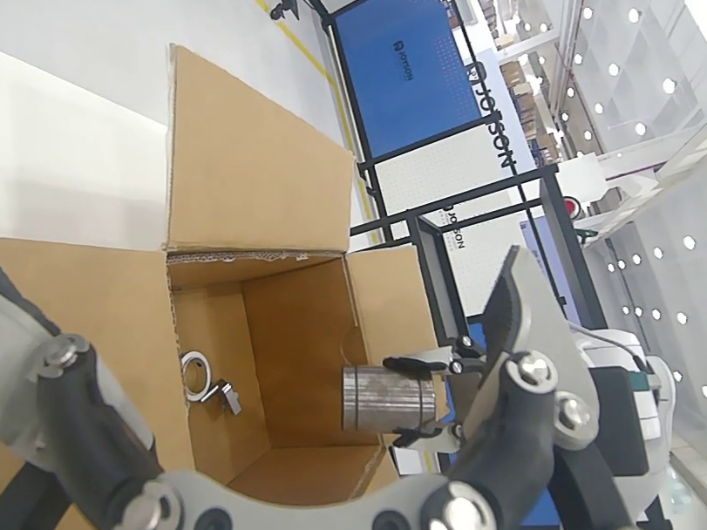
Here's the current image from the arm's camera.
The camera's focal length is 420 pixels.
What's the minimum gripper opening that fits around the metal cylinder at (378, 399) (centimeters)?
5 cm
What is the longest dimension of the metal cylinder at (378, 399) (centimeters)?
7 cm
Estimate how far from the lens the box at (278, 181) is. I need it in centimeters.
36 cm
